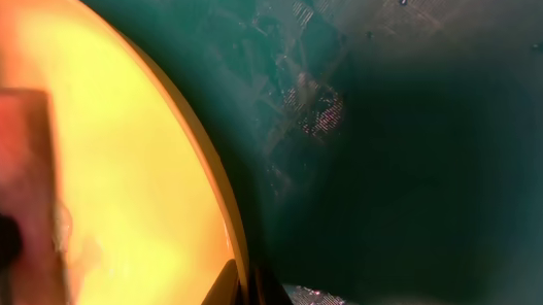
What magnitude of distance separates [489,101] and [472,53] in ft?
0.04

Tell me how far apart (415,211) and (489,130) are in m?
0.03

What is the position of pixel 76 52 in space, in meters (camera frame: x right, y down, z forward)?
(-0.065, -0.033, 0.106)

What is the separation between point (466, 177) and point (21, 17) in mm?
146

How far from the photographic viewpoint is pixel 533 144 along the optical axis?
0.08 metres

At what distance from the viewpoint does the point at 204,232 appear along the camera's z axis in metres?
0.10

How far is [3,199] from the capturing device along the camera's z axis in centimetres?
10.9

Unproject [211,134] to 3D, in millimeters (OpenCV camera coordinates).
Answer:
(-18, -5, 99)

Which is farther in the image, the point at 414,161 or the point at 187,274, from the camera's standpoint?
the point at 187,274

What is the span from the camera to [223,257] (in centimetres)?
10.2

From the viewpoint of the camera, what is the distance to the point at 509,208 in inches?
3.12

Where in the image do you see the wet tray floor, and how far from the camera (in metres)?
[414, 127], 0.082 metres

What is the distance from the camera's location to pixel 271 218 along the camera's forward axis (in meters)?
0.10

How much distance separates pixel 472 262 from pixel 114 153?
0.353 feet

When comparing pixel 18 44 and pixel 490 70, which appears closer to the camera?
pixel 490 70

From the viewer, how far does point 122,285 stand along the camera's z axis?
119 mm

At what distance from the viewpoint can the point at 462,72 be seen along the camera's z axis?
0.08 meters
